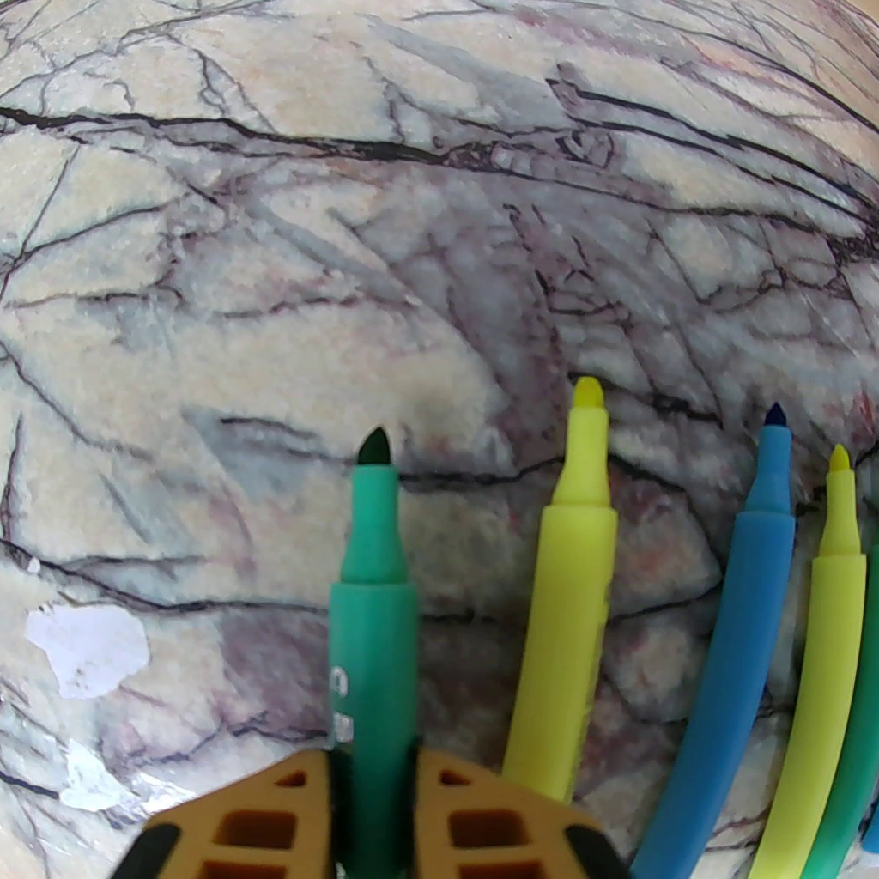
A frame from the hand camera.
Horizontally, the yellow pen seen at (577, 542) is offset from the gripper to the right.
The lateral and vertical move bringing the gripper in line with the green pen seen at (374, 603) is 0.1 inches to the left and 0.9 inches up.
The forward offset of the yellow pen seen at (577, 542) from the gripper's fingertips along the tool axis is 0.9 inches.
